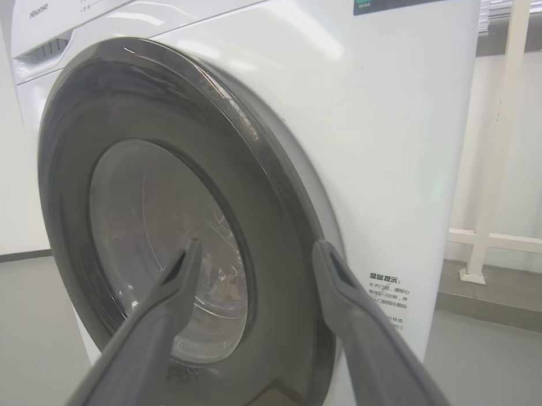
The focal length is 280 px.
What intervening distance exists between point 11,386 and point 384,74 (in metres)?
1.040

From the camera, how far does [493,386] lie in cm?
66.3

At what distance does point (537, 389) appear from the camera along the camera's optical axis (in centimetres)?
65.1

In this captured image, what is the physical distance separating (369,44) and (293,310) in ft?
0.588

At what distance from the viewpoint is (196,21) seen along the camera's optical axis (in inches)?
8.98

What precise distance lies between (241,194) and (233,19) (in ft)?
0.451

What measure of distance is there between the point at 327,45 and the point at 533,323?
1.013 metres

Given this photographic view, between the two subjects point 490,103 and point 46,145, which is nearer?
point 46,145

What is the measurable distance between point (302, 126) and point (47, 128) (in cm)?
32.2

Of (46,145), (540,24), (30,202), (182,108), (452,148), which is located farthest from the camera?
(30,202)

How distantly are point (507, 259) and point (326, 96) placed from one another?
3.100 feet

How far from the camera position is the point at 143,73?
8.24 inches

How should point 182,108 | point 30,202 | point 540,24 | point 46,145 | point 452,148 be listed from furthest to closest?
point 30,202 → point 540,24 → point 46,145 → point 182,108 → point 452,148

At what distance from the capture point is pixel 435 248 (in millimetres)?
185

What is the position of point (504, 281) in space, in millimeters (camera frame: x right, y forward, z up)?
(746, 934, -251)

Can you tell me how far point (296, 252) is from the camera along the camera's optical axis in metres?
0.181

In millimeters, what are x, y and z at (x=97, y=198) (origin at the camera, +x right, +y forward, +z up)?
(-238, 365, 5)

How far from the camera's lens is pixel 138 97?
0.226m

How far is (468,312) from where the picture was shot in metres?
0.841

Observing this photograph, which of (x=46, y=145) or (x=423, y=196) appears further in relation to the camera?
(x=46, y=145)

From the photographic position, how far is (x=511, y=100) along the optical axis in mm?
765

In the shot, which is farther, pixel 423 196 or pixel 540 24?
pixel 540 24

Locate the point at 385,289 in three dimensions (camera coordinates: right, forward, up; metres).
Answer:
(0.081, 0.206, -0.061)
